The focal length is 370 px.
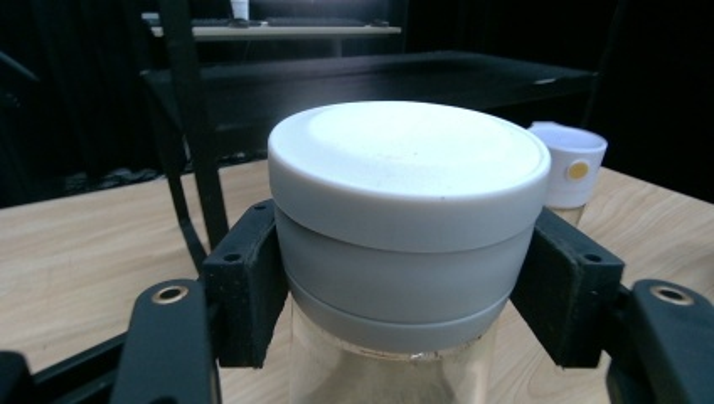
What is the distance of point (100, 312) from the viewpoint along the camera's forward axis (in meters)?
0.251

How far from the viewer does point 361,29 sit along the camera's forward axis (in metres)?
1.465

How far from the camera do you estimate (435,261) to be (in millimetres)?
61

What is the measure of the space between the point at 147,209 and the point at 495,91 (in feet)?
1.117

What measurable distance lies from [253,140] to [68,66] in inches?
71.58

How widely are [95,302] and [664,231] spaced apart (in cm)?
49.6

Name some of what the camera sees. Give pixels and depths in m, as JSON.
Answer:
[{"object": "white-lidded jar", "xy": [408, 244], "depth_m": 0.059}]

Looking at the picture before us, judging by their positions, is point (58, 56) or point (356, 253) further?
point (58, 56)

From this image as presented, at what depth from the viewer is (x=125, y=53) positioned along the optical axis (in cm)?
155.4

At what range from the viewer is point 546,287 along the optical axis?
3.09 inches

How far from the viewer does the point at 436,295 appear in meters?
0.064

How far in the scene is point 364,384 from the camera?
0.073 metres

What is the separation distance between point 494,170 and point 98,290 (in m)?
0.306

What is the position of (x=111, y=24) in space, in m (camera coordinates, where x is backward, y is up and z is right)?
(-1.493, 0.735, -1.010)

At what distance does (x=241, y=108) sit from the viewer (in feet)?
0.637

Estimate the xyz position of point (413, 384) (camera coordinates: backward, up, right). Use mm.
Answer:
(-71, -36, 11)

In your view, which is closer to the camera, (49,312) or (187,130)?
(187,130)

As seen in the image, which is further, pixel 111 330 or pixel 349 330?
pixel 111 330
